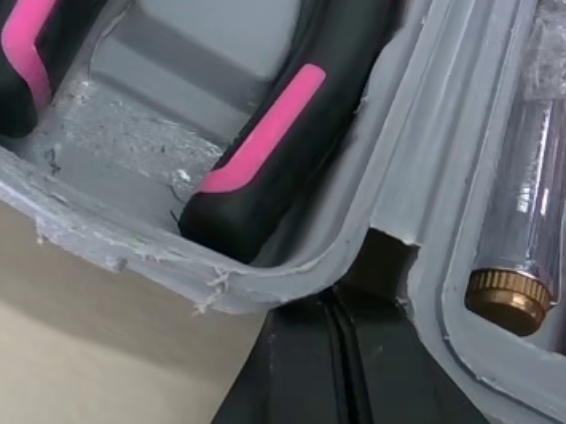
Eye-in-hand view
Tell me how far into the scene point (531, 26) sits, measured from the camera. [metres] 0.113
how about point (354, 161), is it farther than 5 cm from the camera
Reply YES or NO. YES.
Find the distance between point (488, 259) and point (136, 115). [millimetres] 59
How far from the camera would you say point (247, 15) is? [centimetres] 10.5
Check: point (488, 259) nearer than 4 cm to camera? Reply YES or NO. NO.
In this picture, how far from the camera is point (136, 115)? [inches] 4.0
